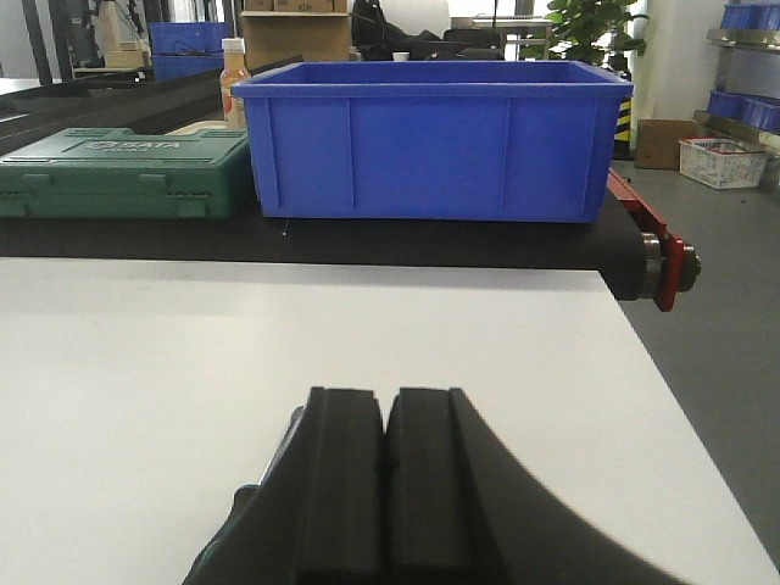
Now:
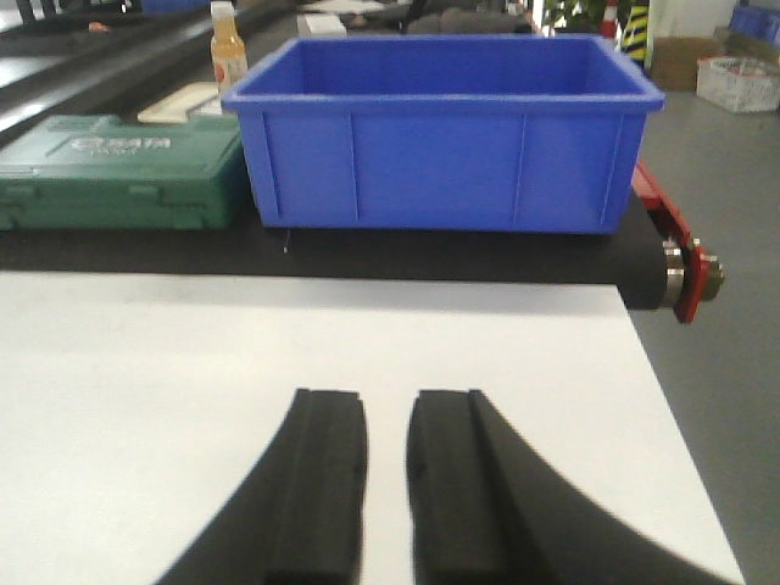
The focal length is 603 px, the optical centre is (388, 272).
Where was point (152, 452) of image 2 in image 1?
[149, 383]
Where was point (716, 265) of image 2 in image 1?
[692, 254]
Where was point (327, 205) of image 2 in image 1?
[325, 194]
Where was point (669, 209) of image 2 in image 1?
[647, 208]
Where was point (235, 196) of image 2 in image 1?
[238, 189]
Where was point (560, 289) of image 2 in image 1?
[545, 270]
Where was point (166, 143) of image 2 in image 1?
[175, 145]
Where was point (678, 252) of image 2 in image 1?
[655, 241]
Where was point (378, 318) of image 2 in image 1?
[371, 290]
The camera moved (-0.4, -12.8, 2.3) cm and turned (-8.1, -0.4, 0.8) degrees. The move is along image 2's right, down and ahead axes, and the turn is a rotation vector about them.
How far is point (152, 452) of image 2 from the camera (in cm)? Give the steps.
Match in image 1: (149, 383)
Lens distortion: small
Without the rotation = (149, 383) rotated by (8.1, 0.4, -0.8) degrees = (159, 300)
Disparity in y = 300 − 452 = -152 px
Pixels from centre = 300 − 272 = 28 px
Depth = (focal length × move down − pixels from centre × move ahead) ÷ disparity = (603 × (-12.8) − 28 × 2.3) ÷ (-152) = (-7718.4 − 64.4) ÷ (-152) = -7782.8 ÷ (-152) = 51.2 cm
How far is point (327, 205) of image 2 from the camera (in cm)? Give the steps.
Match in image 1: (325, 194)
Lens distortion: small
Without the rotation = (325, 194) rotated by (8.1, 0.4, -0.8) degrees = (326, 106)
Disparity in y = 106 − 205 = -99 px
Pixels from centre = 106 − 272 = -166 px
Depth = (focal length × move down − pixels from centre × move ahead) ÷ disparity = (603 × (-12.8) − (-166) × 2.3) ÷ (-99) = (-7718.4 − (-381.8)) ÷ (-99) = -7336.6 ÷ (-99) = 74.1 cm
